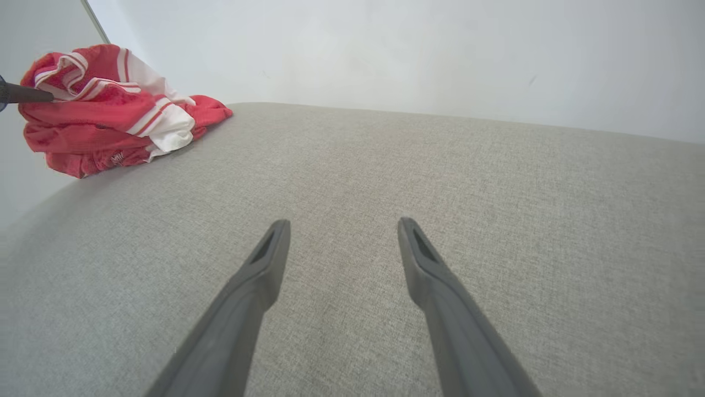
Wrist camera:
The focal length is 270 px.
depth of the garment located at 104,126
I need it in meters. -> 0.301m from the camera.
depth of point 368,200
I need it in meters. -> 0.218m from the camera.
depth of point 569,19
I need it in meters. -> 0.346m from the camera.
